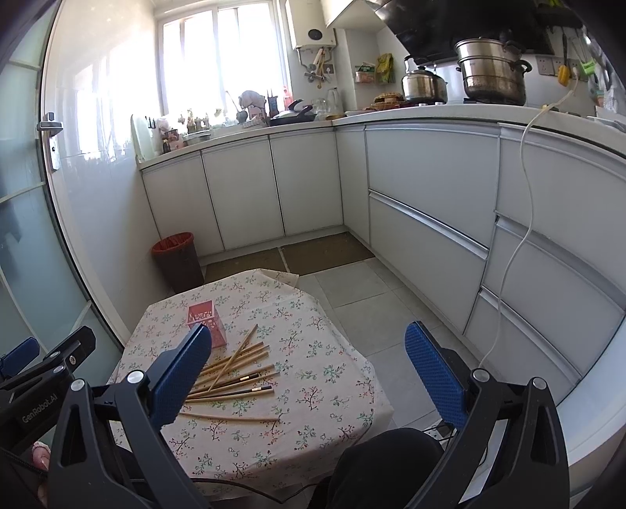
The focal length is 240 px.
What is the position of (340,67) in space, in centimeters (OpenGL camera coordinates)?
(25.2, 150.6, -144.6)

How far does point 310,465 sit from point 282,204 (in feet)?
4.416

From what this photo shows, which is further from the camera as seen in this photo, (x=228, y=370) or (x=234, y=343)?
(x=234, y=343)

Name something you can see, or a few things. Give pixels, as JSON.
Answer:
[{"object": "white cable", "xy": [524, 234]}]

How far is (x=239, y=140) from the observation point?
1.206 meters

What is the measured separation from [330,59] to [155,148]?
1.525 metres

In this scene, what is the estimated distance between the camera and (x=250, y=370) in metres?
0.491

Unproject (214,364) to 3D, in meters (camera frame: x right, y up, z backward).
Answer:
(-0.225, -0.251, -0.505)

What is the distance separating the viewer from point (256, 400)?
16.53 inches

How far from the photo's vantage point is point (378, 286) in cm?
111.8

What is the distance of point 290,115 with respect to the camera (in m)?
1.343

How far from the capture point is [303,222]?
1549 millimetres

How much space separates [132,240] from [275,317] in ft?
2.902

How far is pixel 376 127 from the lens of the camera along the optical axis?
0.880 metres

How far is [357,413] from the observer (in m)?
0.371

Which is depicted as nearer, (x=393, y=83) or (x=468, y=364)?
(x=468, y=364)

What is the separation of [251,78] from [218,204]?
3.880 ft

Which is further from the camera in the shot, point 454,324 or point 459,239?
point 454,324
